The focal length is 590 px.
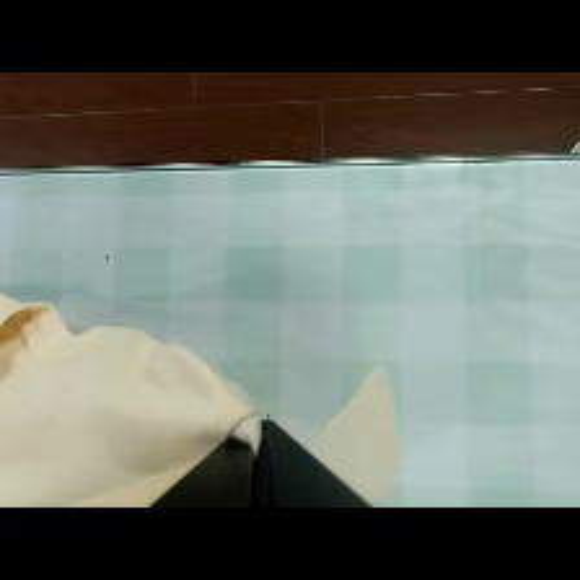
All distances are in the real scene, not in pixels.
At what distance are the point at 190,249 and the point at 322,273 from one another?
93mm

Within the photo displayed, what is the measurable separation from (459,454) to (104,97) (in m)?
1.083

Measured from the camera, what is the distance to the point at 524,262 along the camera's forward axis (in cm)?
38.5

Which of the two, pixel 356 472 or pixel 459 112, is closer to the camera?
pixel 356 472

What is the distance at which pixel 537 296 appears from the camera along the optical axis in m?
0.380

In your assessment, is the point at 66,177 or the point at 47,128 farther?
the point at 47,128

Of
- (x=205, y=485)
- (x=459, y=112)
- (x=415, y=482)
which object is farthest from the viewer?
(x=459, y=112)

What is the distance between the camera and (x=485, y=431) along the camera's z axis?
37.1cm

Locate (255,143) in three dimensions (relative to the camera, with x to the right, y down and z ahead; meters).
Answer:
(0.006, -0.350, 1.161)

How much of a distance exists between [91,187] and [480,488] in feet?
1.094

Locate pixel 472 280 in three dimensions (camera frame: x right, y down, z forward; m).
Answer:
(0.144, -0.027, 0.387)

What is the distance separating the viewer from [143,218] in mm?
424

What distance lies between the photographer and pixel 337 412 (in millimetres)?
383

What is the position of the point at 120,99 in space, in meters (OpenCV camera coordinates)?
(-0.265, -0.451, 1.201)

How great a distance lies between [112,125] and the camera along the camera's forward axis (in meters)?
1.195

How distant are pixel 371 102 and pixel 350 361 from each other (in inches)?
35.33

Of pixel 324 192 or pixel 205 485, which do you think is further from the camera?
pixel 324 192

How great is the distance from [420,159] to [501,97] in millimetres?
848

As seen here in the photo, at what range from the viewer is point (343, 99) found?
1.153 meters

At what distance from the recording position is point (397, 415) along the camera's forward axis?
0.378 m

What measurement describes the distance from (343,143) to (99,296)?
84.5 centimetres

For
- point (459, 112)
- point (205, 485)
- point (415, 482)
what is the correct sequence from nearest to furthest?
1. point (205, 485)
2. point (415, 482)
3. point (459, 112)

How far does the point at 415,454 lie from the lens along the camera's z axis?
0.373m
